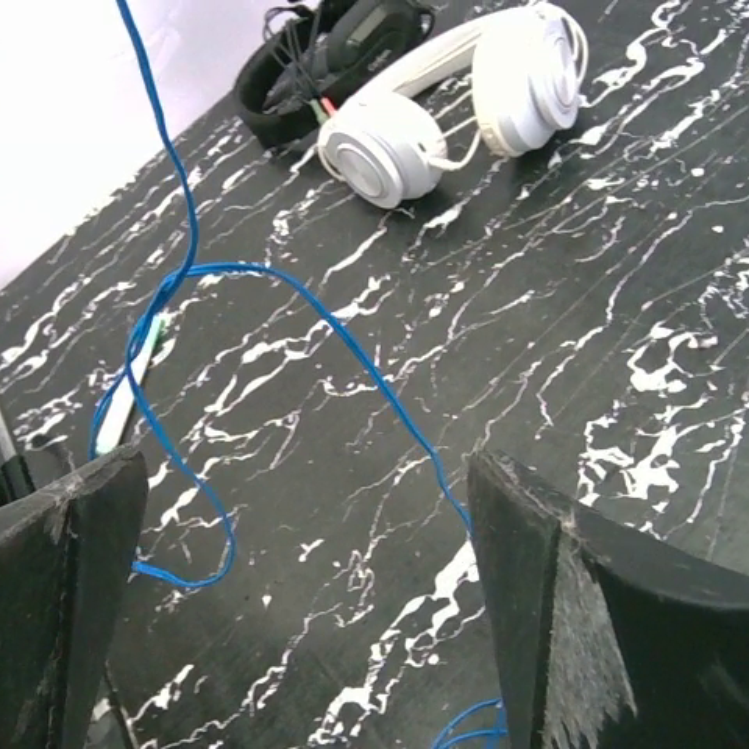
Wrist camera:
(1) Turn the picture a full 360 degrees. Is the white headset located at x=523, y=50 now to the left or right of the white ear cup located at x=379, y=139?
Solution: Right.
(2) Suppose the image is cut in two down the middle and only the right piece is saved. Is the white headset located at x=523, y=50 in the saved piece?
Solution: Yes.
